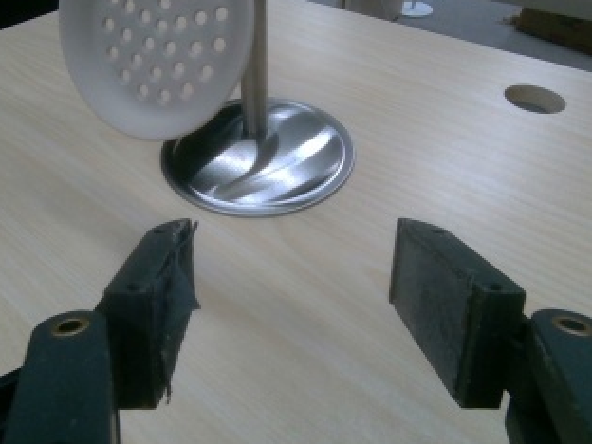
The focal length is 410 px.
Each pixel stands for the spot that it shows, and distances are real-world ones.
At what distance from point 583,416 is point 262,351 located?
6.68 inches

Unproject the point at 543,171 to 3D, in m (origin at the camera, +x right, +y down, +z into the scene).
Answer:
(0.178, -0.036, 0.315)

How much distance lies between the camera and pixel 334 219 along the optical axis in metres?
0.273

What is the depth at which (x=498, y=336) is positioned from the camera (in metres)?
0.073

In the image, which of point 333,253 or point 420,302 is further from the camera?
point 333,253

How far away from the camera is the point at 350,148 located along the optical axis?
0.315m

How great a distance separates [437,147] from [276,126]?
4.95 inches

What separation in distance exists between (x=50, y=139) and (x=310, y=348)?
26.7 centimetres

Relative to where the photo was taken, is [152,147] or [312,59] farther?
[312,59]

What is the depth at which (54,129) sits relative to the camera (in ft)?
1.065

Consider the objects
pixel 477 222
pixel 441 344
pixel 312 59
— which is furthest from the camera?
pixel 312 59

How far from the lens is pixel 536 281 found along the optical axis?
247 millimetres

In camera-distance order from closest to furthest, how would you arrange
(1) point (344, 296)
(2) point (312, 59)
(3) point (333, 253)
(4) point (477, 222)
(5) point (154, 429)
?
(5) point (154, 429), (1) point (344, 296), (3) point (333, 253), (4) point (477, 222), (2) point (312, 59)

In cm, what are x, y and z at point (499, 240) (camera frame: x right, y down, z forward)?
(12.5, 1.1, 26.8)

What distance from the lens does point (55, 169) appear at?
29.3 cm

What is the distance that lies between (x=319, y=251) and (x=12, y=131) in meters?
0.275

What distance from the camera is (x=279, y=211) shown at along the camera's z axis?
0.270 m

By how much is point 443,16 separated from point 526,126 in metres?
2.002

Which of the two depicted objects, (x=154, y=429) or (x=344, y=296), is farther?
(x=344, y=296)

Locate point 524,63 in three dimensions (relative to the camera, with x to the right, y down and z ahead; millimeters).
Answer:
(226, -158, 431)

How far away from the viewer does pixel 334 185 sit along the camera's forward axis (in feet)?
0.948

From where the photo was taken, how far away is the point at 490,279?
7.5cm

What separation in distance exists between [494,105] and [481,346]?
0.355 meters
